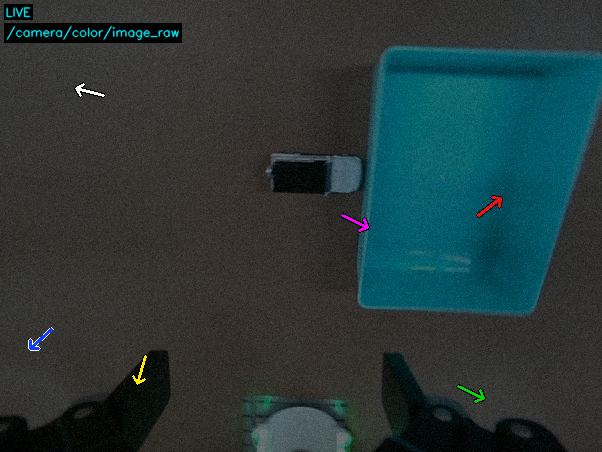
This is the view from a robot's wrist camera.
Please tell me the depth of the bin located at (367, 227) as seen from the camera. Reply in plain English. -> From the look of it, the bin located at (367, 227) is 46.1cm from the camera.
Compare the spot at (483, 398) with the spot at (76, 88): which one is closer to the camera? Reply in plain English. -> Of the two, the spot at (483, 398) and the spot at (76, 88), the one nearest the camera is the spot at (76, 88).
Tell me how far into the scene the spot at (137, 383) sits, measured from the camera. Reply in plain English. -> From where the picture was taken, the spot at (137, 383) is about 12.3cm away.
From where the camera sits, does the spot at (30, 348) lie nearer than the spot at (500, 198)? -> no
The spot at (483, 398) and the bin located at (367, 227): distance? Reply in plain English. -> From the spot at (483, 398) to the bin located at (367, 227) it is 42.1cm.
